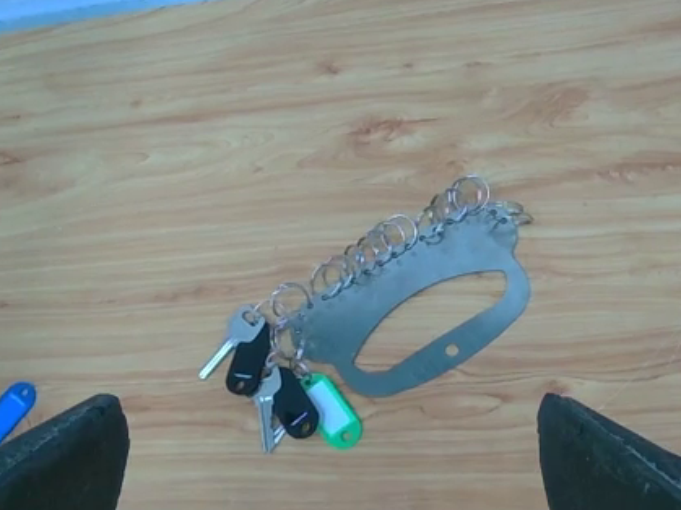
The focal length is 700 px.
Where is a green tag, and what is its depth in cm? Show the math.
Pixel: (335, 414)
Edge pixels: (307, 377), (353, 446)
Span in pixels = sqrt((353 - 307)^2 + (446 - 377)^2) = 83 px
Physical span ≈ 4.8 cm
Depth = focal length * physical span / span in pixels = 700 * 4.8 / 83 = 40.5 cm
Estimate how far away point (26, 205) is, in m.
0.51
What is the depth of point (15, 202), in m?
0.52
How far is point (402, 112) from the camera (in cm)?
47.5
